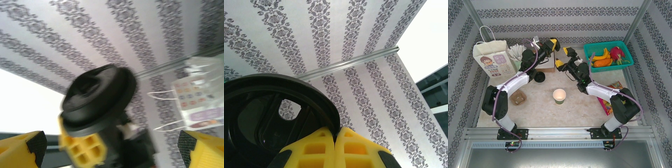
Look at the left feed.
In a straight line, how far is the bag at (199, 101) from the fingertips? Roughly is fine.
approx 39 centimeters
